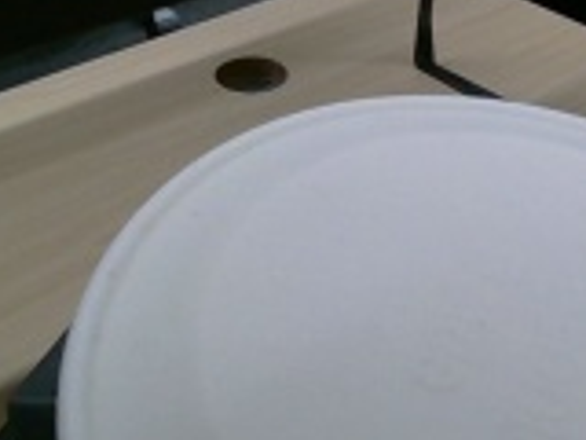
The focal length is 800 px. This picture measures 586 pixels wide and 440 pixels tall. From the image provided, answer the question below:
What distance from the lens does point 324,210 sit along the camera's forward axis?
86 millimetres

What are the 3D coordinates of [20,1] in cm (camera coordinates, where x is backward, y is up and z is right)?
(-14.9, 3.9, -4.8)

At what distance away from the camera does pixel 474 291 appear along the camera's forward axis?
0.256ft

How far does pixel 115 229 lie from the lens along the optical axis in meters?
0.429

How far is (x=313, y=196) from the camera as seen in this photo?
8.8 centimetres

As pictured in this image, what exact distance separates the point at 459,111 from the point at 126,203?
0.366 m

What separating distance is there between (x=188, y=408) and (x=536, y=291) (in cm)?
3.6

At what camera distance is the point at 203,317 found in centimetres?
7.7

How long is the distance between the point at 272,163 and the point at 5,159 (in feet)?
1.381

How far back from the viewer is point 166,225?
85mm

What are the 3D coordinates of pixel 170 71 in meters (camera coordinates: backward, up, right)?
(-0.561, 0.100, -0.082)

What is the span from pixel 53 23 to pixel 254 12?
49.3 cm

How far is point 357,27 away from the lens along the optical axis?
611 millimetres

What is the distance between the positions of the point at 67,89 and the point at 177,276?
0.487 metres

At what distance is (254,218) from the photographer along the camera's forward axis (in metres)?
0.086

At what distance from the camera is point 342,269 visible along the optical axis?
0.264 feet

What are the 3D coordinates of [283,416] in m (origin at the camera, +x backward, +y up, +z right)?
(-0.068, -0.017, -0.001)
